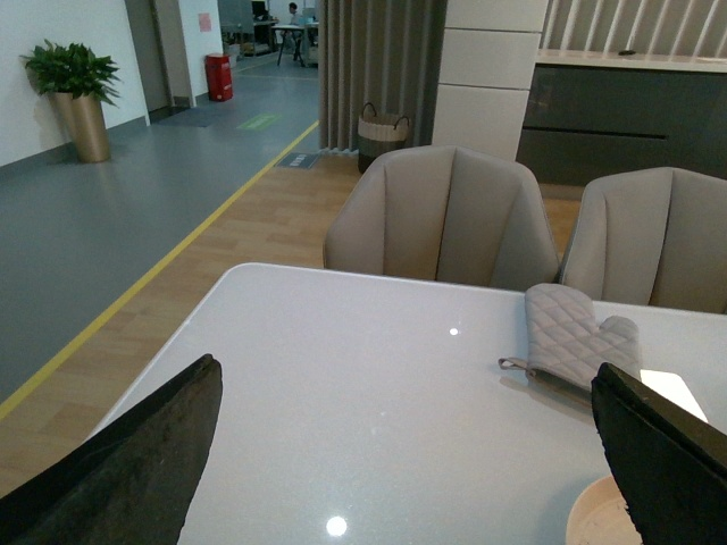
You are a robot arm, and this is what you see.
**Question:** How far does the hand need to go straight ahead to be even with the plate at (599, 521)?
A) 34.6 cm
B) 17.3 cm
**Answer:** B) 17.3 cm

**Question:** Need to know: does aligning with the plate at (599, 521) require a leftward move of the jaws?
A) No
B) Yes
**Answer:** A) No

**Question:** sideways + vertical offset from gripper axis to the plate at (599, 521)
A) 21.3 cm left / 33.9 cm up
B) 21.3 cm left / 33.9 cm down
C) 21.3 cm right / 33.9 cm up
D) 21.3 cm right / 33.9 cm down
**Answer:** D) 21.3 cm right / 33.9 cm down

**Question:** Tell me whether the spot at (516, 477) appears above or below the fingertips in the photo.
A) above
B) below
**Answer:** B) below

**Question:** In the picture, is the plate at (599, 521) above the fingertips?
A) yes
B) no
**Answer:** B) no

